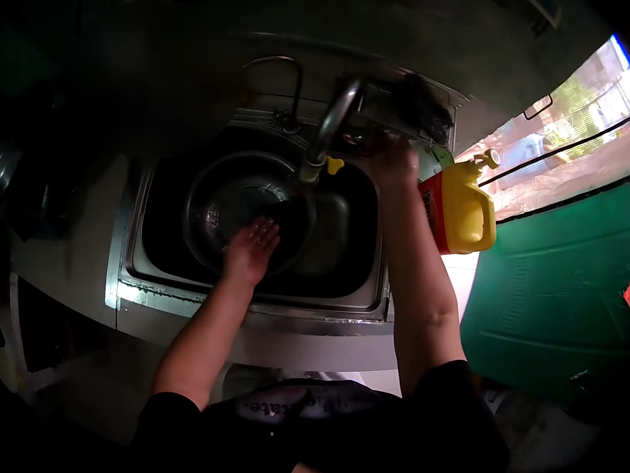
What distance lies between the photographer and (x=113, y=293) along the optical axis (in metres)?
0.371

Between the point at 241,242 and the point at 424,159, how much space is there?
45.7 cm

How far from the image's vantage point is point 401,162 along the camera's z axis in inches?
12.84

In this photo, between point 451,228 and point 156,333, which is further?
point 156,333

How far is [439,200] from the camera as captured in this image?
36.5 cm

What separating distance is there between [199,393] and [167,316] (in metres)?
0.224

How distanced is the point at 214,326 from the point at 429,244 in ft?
1.038

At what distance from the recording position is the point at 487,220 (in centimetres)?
28.3

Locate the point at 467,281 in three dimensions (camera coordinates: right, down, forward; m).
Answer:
(0.998, 0.299, 1.328)

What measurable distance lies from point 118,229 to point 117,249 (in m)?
0.043

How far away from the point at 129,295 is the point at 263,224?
0.326 meters

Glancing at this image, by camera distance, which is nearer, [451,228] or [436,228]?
[451,228]

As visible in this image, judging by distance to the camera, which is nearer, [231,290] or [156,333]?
[231,290]

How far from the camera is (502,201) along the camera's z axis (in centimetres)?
125.5

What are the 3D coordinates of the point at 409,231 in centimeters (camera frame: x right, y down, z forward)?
(12.8, -0.5, 30.9)

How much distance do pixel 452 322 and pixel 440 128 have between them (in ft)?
0.939

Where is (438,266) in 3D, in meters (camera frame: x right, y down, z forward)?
(0.166, 0.040, 0.292)

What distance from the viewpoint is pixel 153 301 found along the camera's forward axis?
0.390 metres

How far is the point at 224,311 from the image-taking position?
32.0 cm

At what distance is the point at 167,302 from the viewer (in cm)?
39.7

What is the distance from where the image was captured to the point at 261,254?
16.74 inches
